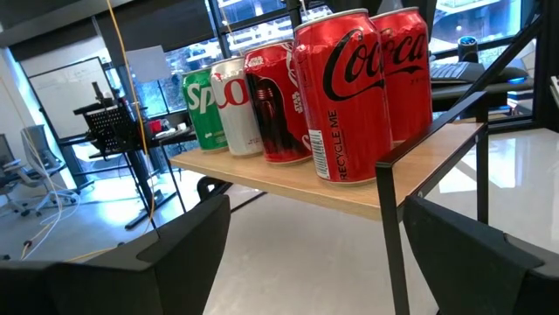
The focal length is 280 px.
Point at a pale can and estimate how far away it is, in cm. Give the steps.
Location: (236, 105)
Opposite edges: (224, 60), (246, 156)
Size in pixels = √((246 − 224)² + (156 − 60)²) = 98 px
Physical size ≈ 11.9 cm
Distance = focal length × physical size / size in pixels = 280 × 11.9 / 98 = 34.0 cm
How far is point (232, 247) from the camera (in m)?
0.45
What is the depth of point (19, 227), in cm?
326.2
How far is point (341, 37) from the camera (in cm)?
18.0
